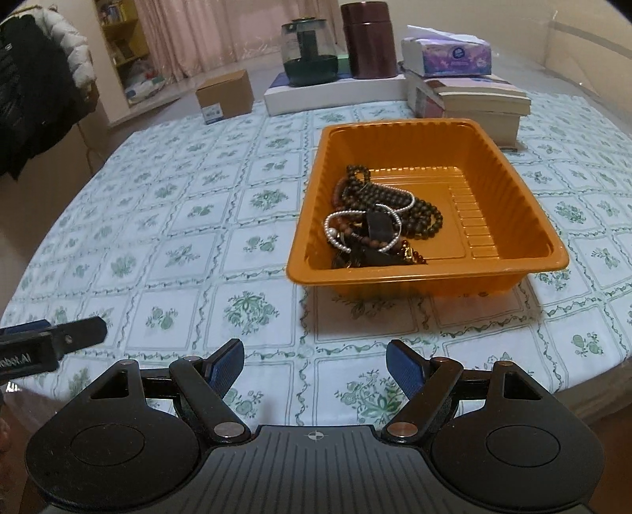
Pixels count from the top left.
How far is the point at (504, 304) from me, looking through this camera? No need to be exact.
21 cm.

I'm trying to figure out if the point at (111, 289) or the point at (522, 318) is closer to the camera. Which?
The point at (522, 318).

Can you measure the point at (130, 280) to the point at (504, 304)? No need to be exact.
40 cm.

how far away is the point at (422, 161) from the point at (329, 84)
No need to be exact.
34 cm.

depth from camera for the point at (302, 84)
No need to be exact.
57 cm.

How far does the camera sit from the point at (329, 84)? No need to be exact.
55 cm.

